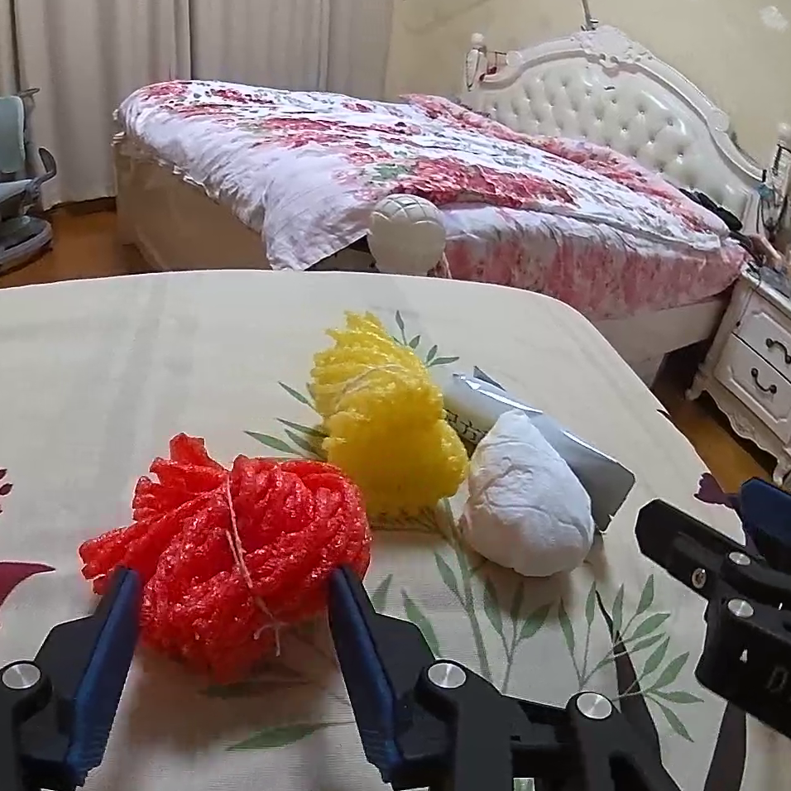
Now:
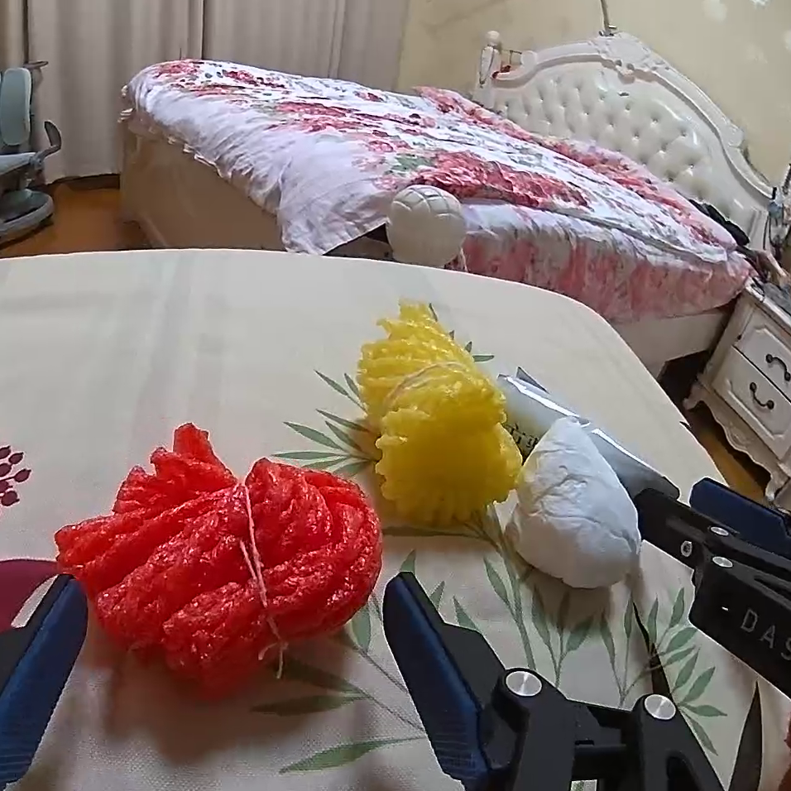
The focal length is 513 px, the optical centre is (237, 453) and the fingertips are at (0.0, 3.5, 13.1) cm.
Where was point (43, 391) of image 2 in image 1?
[25, 414]
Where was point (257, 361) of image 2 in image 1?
[219, 378]
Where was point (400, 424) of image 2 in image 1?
[340, 426]
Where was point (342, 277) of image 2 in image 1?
[305, 291]
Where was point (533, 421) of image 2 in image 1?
[482, 416]
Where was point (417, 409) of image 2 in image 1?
[354, 411]
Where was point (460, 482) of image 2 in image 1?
[402, 479]
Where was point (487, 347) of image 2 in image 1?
[452, 350]
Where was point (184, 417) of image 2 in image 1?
[163, 430]
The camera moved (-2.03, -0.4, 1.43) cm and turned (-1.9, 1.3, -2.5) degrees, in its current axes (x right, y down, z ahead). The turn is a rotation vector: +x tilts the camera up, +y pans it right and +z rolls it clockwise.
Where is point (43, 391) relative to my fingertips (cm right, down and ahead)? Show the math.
Match in image 1: (25, 414)
Lens distortion: too large to triangulate
Estimated depth ≈ 21.5 cm
Right of the camera ≈ -8.6 cm
Down from the camera ≈ -2.8 cm
From the fingertips = (right, down, depth) - fingertips = (-8.6, -2.8, 21.5) - (0.0, 3.5, 13.1) = (-8.6, -6.3, 8.4) cm
If I closed now, would that point be between the fingertips? no
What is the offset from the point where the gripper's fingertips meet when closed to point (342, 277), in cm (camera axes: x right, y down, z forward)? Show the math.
Match in image 1: (305, 291)
Lens distortion: too large to triangulate
Estimated depth ≈ 30.9 cm
Right of the camera ≈ 6.8 cm
Down from the camera ≈ -11.3 cm
From the fingertips = (right, down, depth) - fingertips = (6.8, -11.3, 30.9) - (0.0, 3.5, 13.1) = (6.8, -14.8, 17.8) cm
If I closed now, would that point be between the fingertips? no
